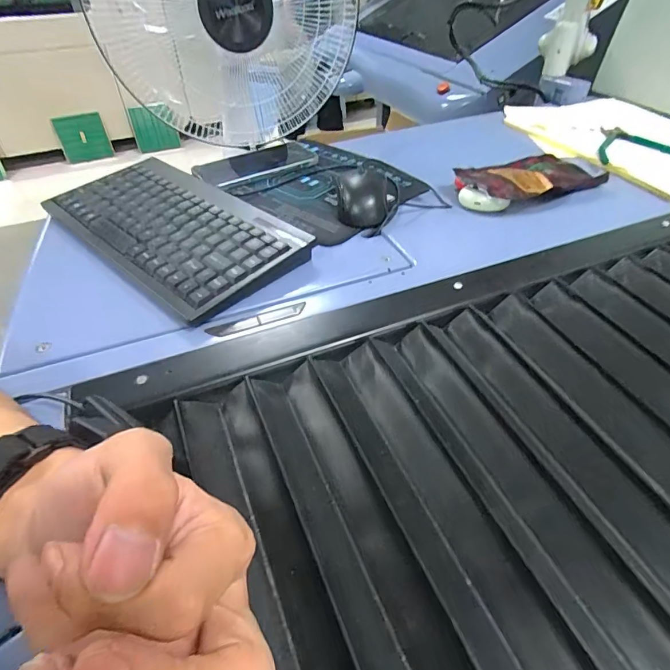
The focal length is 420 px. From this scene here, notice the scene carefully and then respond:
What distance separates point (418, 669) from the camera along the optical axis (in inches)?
8.09

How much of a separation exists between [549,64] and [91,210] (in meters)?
0.794

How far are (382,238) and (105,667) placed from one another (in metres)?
0.409

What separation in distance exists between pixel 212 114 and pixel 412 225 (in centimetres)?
61.0

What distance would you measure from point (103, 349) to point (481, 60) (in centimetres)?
165.8

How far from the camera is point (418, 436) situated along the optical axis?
0.290 m

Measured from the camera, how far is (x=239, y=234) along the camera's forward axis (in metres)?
0.402

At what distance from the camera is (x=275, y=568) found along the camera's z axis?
0.235 meters

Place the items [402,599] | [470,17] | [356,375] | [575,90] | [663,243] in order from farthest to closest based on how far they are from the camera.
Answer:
[470,17], [575,90], [663,243], [356,375], [402,599]

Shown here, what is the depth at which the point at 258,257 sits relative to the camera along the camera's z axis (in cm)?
37.6

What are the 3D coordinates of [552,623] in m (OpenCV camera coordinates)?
(0.111, 0.147, 0.214)

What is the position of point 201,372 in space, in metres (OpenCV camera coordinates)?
(-0.101, 0.028, 0.315)

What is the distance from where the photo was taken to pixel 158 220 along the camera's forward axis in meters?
0.427

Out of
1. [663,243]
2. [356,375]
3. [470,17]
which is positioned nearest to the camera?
[356,375]

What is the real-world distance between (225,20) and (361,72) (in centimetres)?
117.1

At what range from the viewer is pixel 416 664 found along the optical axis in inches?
8.14

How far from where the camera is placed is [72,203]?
0.458 metres

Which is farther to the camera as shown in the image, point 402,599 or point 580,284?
point 580,284

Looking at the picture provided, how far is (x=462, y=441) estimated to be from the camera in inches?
11.17

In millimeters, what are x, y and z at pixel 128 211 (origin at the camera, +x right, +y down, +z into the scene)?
(-218, -130, 442)

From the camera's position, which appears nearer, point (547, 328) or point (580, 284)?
point (547, 328)

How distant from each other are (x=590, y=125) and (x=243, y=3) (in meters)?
0.609

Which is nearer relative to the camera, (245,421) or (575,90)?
(245,421)
